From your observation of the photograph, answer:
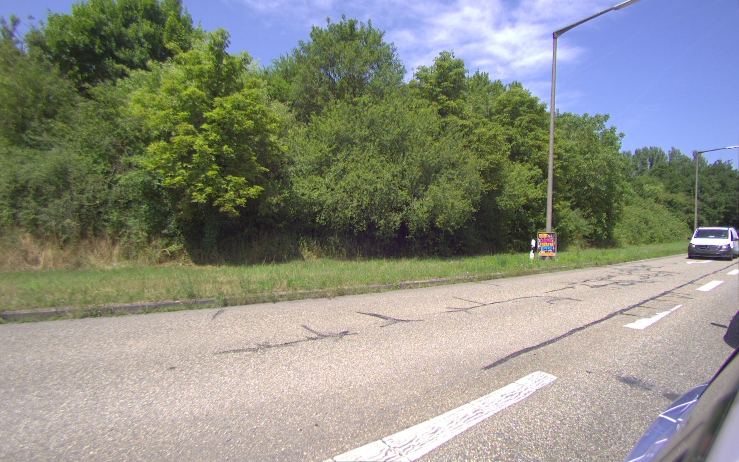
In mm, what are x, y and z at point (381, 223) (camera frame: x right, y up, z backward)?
(620, 104, -13888)

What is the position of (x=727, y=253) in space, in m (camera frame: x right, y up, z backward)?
(19.79, -1.43, -20.82)

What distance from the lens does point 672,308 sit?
7.28m

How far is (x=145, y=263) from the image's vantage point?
12188 mm

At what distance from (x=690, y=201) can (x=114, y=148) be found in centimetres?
6895

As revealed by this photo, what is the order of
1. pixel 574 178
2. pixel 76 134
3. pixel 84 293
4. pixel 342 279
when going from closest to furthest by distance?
pixel 84 293 < pixel 342 279 < pixel 76 134 < pixel 574 178

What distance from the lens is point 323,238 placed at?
614 inches

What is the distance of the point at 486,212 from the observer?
64.8ft

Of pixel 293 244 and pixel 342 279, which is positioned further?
pixel 293 244

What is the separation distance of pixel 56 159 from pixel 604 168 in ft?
108

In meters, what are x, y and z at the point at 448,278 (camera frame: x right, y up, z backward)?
(2.18, -1.31, -9.94)

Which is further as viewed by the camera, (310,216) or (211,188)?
(310,216)

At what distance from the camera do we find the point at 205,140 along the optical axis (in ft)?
38.1

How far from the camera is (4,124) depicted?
13383mm

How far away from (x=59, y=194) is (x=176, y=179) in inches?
162

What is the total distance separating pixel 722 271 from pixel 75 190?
74.8 feet

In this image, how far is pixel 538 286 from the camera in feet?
31.7

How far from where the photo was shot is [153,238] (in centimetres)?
1278

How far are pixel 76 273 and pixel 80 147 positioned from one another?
6060 mm

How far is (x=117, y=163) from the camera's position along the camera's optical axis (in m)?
14.5

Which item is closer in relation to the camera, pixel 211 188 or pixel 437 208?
pixel 211 188

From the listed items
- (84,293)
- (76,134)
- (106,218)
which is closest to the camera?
(84,293)

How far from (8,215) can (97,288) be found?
24.3 ft
